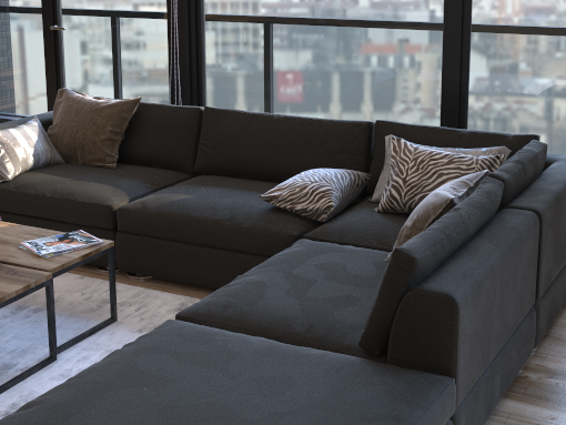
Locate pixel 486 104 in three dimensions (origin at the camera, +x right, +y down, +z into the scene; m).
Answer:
(1.03, -0.54, 4.97)

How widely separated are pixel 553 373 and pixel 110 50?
3.47 metres

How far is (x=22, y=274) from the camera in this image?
3.65m

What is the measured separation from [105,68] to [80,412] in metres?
3.77

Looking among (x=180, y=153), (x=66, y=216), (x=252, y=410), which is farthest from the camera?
(x=180, y=153)

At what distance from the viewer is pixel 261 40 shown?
18.0 ft

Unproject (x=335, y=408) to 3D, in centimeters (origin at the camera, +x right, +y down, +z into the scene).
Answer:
(14, 51, 260)

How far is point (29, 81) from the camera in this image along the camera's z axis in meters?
6.32

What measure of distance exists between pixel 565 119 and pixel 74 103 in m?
2.56

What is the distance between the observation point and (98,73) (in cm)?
606

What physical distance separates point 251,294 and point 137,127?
7.09ft

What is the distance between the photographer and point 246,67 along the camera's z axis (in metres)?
5.56

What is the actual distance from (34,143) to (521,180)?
2.56 meters

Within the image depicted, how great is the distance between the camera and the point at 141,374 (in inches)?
110

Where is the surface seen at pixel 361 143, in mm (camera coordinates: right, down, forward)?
(375, -331, 4720)

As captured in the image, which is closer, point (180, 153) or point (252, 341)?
point (252, 341)

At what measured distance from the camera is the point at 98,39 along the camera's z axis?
6.00 meters

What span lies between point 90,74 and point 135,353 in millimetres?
3474

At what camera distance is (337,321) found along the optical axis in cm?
318

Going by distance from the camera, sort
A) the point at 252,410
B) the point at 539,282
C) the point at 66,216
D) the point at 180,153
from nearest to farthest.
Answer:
the point at 252,410, the point at 539,282, the point at 66,216, the point at 180,153

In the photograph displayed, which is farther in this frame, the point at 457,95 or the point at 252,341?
the point at 457,95

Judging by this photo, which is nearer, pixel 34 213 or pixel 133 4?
pixel 34 213

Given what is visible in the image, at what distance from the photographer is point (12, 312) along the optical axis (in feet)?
13.9
